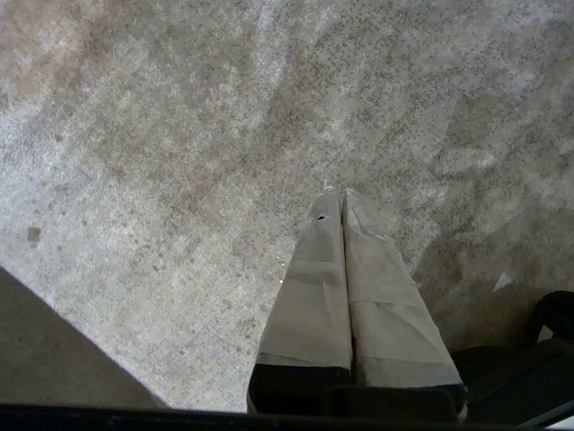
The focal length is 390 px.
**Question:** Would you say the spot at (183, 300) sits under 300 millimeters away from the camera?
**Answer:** No.

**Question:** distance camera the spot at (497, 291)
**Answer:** 503 millimeters.

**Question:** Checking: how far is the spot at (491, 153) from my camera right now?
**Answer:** 467 millimeters.

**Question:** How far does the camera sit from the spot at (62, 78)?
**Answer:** 482 millimeters.

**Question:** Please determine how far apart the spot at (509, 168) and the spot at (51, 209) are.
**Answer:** 591 millimeters.

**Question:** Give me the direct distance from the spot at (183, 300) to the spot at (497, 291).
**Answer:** 424 millimeters.

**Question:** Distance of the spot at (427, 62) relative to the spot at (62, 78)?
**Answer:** 440 millimeters.

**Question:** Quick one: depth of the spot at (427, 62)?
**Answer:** 451 millimeters.

